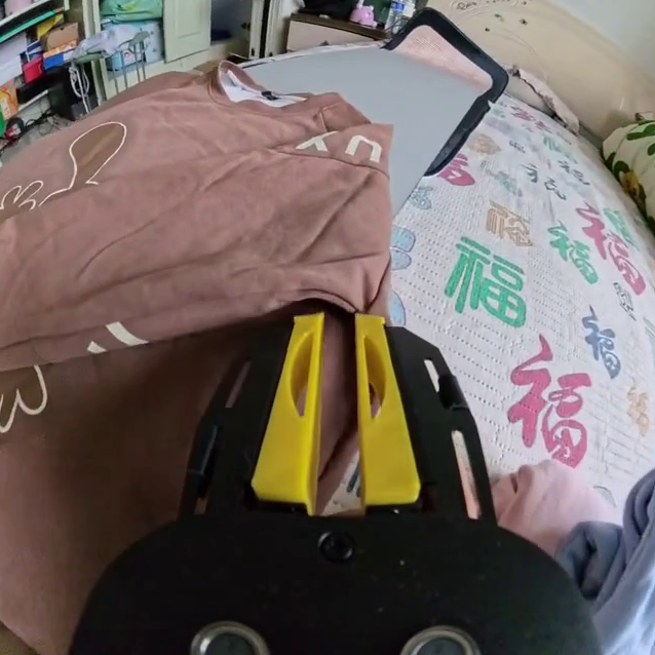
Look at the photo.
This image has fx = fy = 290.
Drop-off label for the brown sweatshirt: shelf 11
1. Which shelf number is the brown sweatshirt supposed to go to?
It should go to shelf 11.
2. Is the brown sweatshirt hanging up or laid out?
Laid out over the board
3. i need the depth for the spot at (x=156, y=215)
22.2 centimeters
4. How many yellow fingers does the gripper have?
The gripper has two yellow fingers.
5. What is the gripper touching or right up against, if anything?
The gripper fingers are at the edge of the brown sweatshirt.
